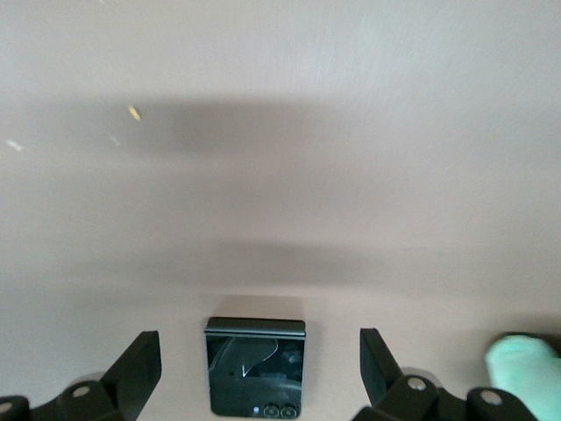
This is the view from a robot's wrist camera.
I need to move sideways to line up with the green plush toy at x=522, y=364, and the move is 16.8 centimetres right.
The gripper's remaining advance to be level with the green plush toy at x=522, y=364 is 4.9 centimetres.
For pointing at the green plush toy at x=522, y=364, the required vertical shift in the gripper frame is down.
